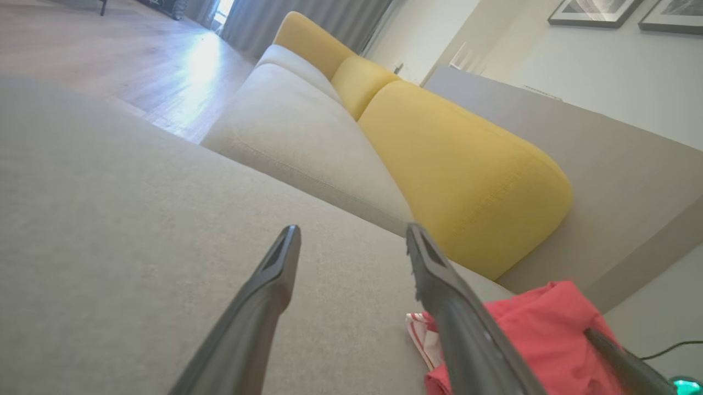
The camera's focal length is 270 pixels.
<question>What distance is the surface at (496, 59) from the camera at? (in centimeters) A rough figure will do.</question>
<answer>Estimated at 167 cm.</answer>
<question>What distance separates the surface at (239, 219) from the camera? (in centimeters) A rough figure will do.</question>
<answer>About 27 cm from the camera.</answer>
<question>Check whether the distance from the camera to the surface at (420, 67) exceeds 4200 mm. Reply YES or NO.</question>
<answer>NO</answer>
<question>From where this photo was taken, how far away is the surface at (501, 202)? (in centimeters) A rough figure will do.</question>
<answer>The depth is 67 cm.</answer>
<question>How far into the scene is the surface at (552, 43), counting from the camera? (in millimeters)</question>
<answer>The camera is 1358 mm from the surface at (552, 43).</answer>
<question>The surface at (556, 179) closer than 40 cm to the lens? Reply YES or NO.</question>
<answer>NO</answer>
